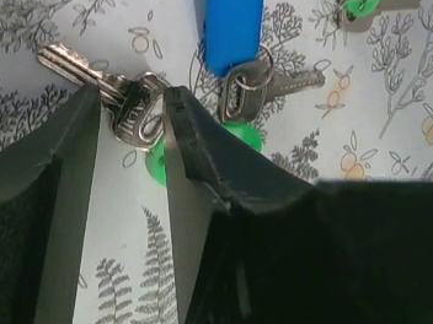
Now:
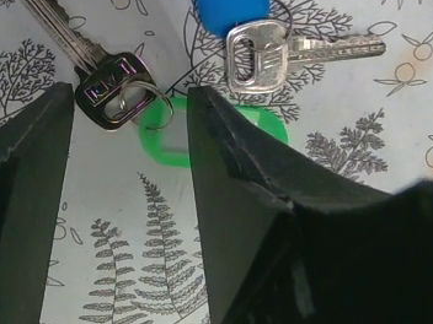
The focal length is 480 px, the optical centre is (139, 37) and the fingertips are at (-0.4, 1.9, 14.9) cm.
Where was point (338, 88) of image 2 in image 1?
[293, 115]
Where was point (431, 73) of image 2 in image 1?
[347, 98]
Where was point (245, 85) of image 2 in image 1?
[233, 117]
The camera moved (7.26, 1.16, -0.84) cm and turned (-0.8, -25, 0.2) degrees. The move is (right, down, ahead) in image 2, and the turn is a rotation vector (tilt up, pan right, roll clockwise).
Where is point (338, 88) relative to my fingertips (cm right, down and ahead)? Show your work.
Match in image 1: (293, 115)
Lens distortion: small
Corrected for the turn = (293, 115) rotated by (0.8, 25, -0.2) degrees = (583, 129)
Disparity in x = 583 − 338 = 245 px
Pixels from centre = 583 − 139 = 444 px
Depth = (focal length × move right − pixels from centre × move ahead) ÷ disparity = (480 × 7.26 − 444 × (-0.84)) ÷ 245 = (3484.8 − (-372.96)) ÷ 245 = 3857.76 ÷ 245 = 15.7 cm
Right of the camera = (x − centre x) × depth ÷ focal length = (338 − 139) × 15.7 ÷ 480 = 6.5 cm
Down from the camera = (y − centre y) × depth ÷ focal length = (88 − 37) × 15.7 ÷ 480 = 1.7 cm
Offset = (right, down, depth) − fingertips = (6.5, 1.7, 15.7) − (-0.4, 1.9, 14.9) = (6.9, -0.2, 0.8) cm
Would closing now pinch that exact spot? no
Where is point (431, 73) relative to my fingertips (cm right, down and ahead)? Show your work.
Match in image 1: (347, 98)
Lens distortion: small
Corrected for the turn = (347, 98) rotated by (0.8, 25, -0.2) degrees = (680, 112)
Disparity in x = 680 − 431 = 249 px
Pixels from centre = 680 − 139 = 541 px
Depth = (focal length × move right − pixels from centre × move ahead) ÷ disparity = (480 × 7.26 − 541 × (-0.84)) ÷ 249 = (3484.8 − (-454.44)) ÷ 249 = 3939.24 ÷ 249 = 15.8 cm
Right of the camera = (x − centre x) × depth ÷ focal length = (431 − 139) × 15.8 ÷ 480 = 9.6 cm
Down from the camera = (y − centre y) × depth ÷ focal length = (73 − 37) × 15.8 ÷ 480 = 1.2 cm
Offset = (right, down, depth) − fingertips = (9.6, 1.2, 15.8) − (-0.4, 1.9, 14.9) = (10.0, -0.7, 0.9) cm
Would closing now pinch that exact spot? no
